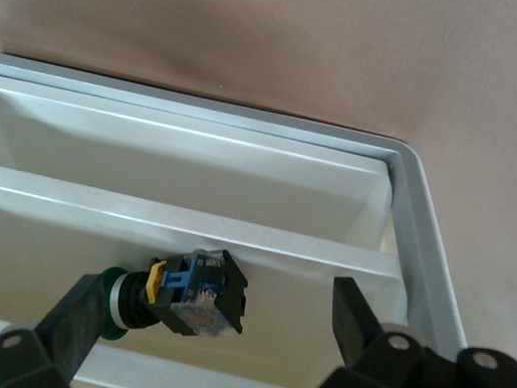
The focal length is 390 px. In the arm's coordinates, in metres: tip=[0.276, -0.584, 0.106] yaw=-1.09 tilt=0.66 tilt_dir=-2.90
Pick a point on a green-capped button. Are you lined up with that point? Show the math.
Green-capped button: at (183, 293)
Where the gripper would land if lowered vertically: (218, 298)
Gap right in the image ≈ -0.021 m
Gap up in the image ≈ -0.021 m
Image right, in the arm's axes = (cos(yaw), sin(yaw)) = (cos(-1.09), sin(-1.09)) = (0.462, -0.887)
Image up, in the arm's axes = (-sin(yaw), cos(yaw)) = (0.887, 0.462)
Move = gap right × image right + gap up × image up = -0.021 × (0.462, -0.887) + (-0.021) × (0.887, 0.462) = (-0.028, 0.009) m
Target = tip + move = (0.276, -0.584) + (-0.028, 0.009) = (0.248, -0.575) m
Length of the move = √((-0.028)² + 0.009²) = 0.029 m
Lined up (within 0.02 m)? 0.029 ≥ 0.02, so no
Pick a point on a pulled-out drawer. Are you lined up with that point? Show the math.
Pulled-out drawer: at (219, 119)
Where the gripper would land if lowered vertically: (218, 298)
Gap right in the image ≈ -0.022 m
Gap up in the image ≈ 0.017 m
Image right, in the arm's axes = (cos(yaw), sin(yaw)) = (cos(-1.09), sin(-1.09)) = (0.462, -0.887)
Image up, in the arm's axes = (-sin(yaw), cos(yaw)) = (0.887, 0.462)
Move = gap right × image right + gap up × image up = -0.022 × (0.462, -0.887) + 0.017 × (0.887, 0.462) = (0.005, 0.027) m
Target = tip + move = (0.276, -0.584) + (0.005, 0.027) = (0.281, -0.557) m
Length of the move = √(0.005² + 0.027²) = 0.027 m
Lined up (within 0.02 m)? 0.027 ≥ 0.02, so no
